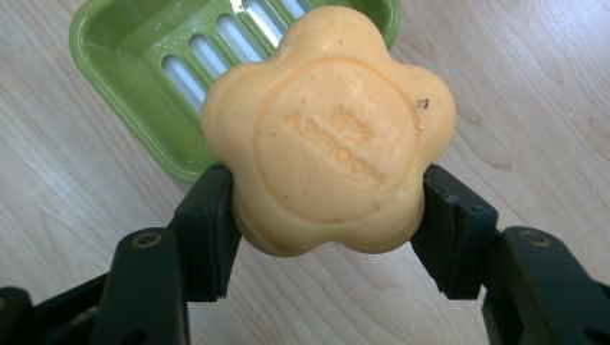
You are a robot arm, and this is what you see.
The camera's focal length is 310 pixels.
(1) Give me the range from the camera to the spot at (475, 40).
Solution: around 18.1 cm
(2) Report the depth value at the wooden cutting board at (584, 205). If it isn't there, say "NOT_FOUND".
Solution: NOT_FOUND
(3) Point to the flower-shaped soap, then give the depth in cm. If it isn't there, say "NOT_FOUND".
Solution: (328, 132), 6.8 cm
